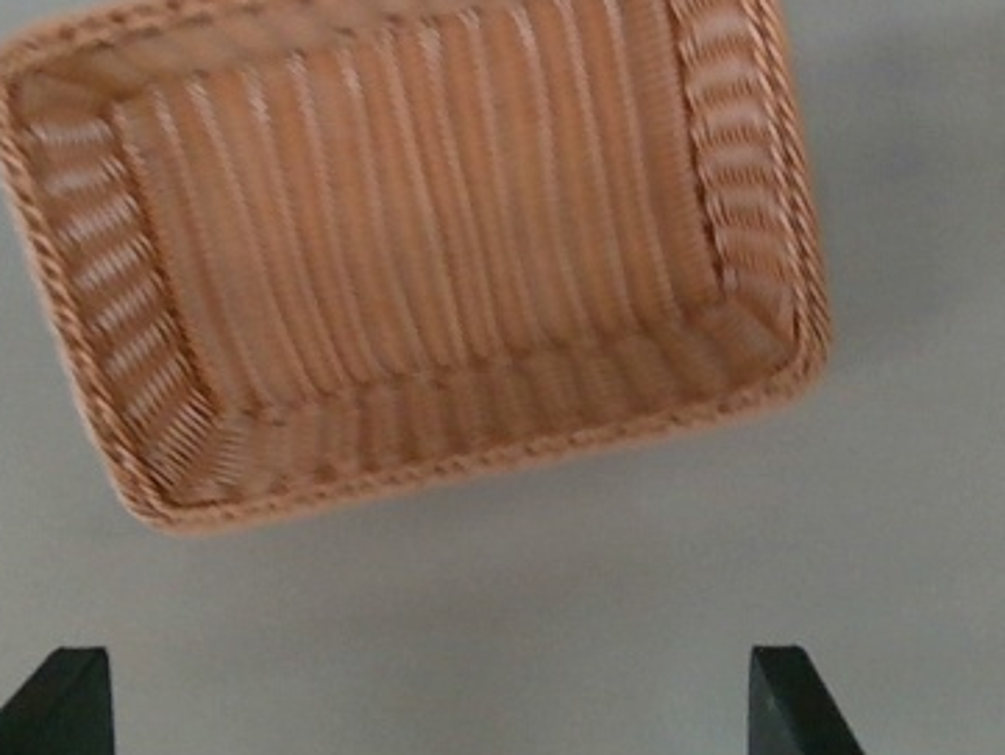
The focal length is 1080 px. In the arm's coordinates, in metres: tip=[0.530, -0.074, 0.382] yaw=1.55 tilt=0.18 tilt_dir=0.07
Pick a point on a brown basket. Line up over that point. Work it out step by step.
Brown basket: pixel (432, 207)
Going straight down, the gripper lands at: (467, 185)
Error right in the picture ≈ -0.017 m
Error up in the picture ≈ -0.010 m
Picture right, in the arm's axes = (cos(yaw), sin(yaw)) = (cos(1.55), sin(1.55)) = (0.021, 1.000)
Picture up, in the arm's axes = (-sin(yaw), cos(yaw)) = (-1.000, 0.021)
Move = error right * picture right + error up * picture up = -0.017 * (0.021, 1.000) + (-0.010) * (-1.000, 0.021) = (0.010, -0.017) m
Target = tip + move = (0.530, -0.074) + (0.010, -0.017) = (0.540, -0.091) m
Distance to move = sqrt(0.010^2 + (-0.017)^2) = 0.01972 m
Lined up before moving (within 0.02 m)? 0.01972 < 0.02, so yes
